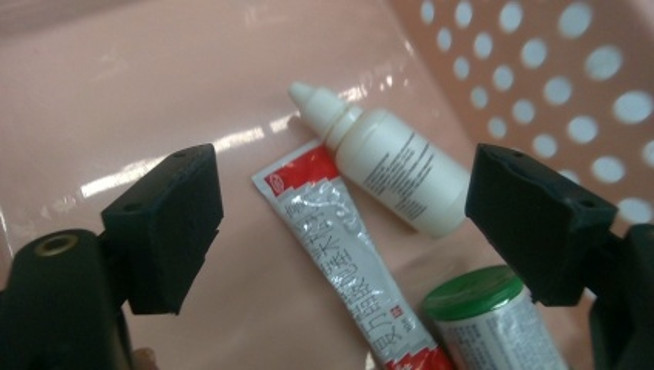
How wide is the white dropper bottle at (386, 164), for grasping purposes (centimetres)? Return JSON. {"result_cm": 2.8}
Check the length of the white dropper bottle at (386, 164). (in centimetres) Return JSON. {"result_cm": 8.2}
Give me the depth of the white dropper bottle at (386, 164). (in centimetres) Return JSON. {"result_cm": 12.2}
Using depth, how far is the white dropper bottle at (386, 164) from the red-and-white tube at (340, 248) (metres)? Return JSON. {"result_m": 0.036}
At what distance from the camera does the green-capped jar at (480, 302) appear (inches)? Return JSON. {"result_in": 4.3}
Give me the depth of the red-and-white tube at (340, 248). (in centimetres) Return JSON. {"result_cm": 12.7}
